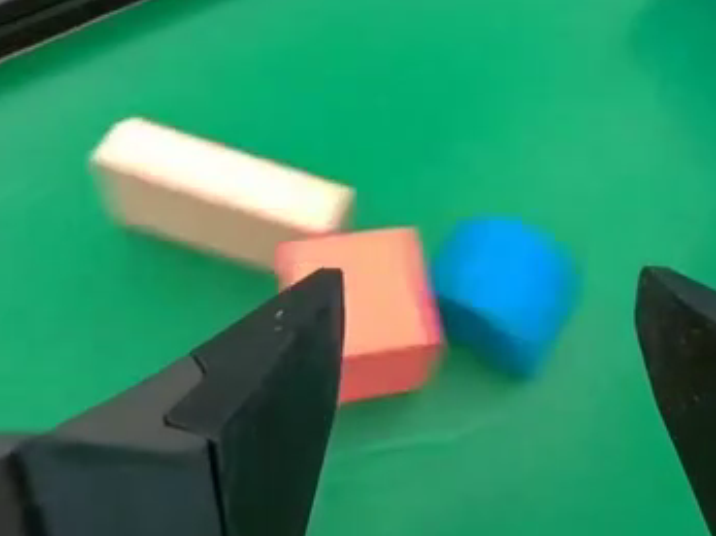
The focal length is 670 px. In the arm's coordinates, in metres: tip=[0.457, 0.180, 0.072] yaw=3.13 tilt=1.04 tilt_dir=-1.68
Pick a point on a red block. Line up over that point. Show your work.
Red block: pixel (364, 310)
Spot straight below the gripper: (420, 449)
Error right in the picture ≈ -0.018 m
Error up in the picture ≈ 0.021 m
Picture right, in the arm's axes = (cos(yaw), sin(yaw)) = (cos(3.13), sin(3.13)) = (-1.000, 0.012)
Picture up, in the arm's axes = (-sin(yaw), cos(yaw)) = (-0.012, -1.000)
Move = error right × picture right + error up × picture up = -0.018 × (-1.000, 0.012) + 0.021 × (-0.012, -1.000) = (0.018, -0.021) m
Target = tip + move = (0.457, 0.180) + (0.018, -0.021) = (0.475, 0.159) m
Length of the move = √(0.018² + (-0.021)²) = 0.028 m
Lined up already (within 0.02 m)? 0.028 ≥ 0.02, so no
